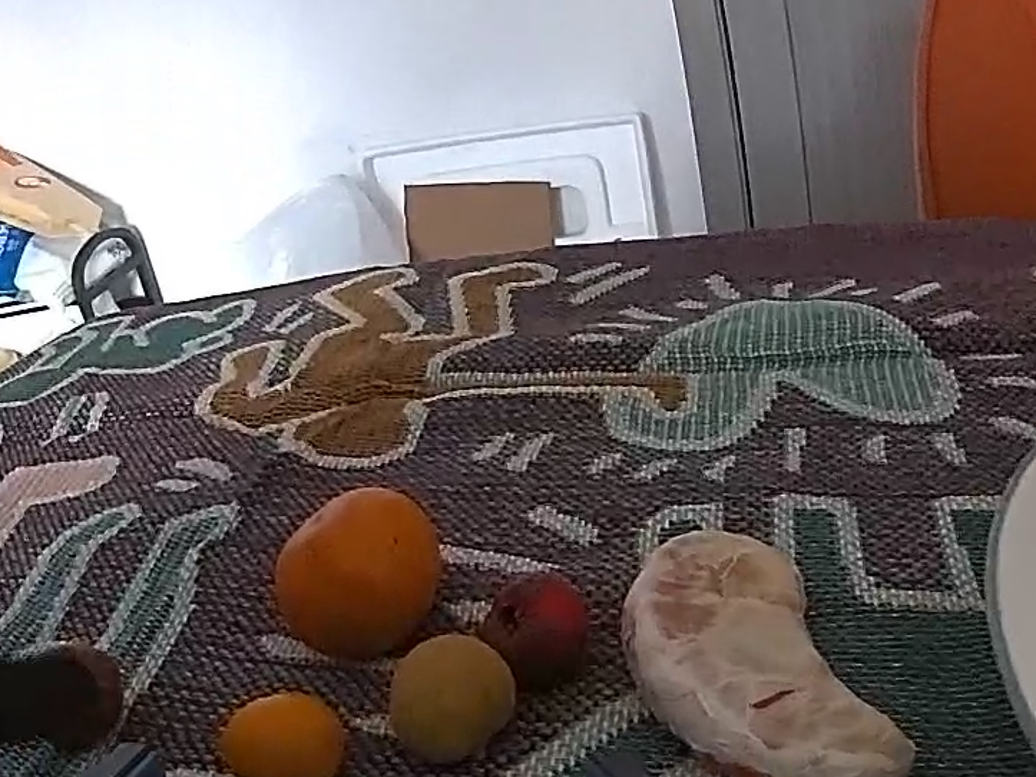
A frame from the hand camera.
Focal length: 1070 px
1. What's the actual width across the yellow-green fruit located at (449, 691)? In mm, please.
The yellow-green fruit located at (449, 691): about 26 mm.
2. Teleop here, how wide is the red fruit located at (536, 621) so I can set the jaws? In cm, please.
2.2 cm wide.
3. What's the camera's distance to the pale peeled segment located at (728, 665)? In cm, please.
Close to 20.5 cm.
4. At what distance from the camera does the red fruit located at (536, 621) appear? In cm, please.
Its depth is about 22.9 cm.
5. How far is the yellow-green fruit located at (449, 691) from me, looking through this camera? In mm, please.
It's 218 mm away.
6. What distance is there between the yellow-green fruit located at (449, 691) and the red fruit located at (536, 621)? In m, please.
Close to 0.026 m.
